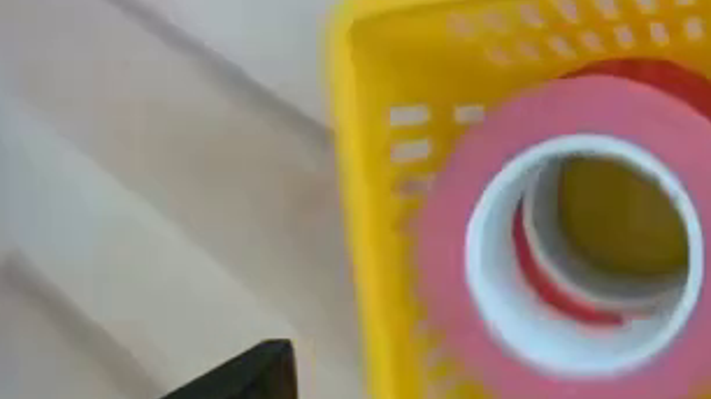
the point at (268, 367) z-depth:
3.8 inches.
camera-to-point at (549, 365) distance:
5.2 inches.
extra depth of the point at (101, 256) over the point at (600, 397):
4.7 inches.
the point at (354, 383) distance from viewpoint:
8.4 inches.
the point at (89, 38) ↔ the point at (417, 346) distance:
5.9 inches.
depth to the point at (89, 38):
9.5 inches.
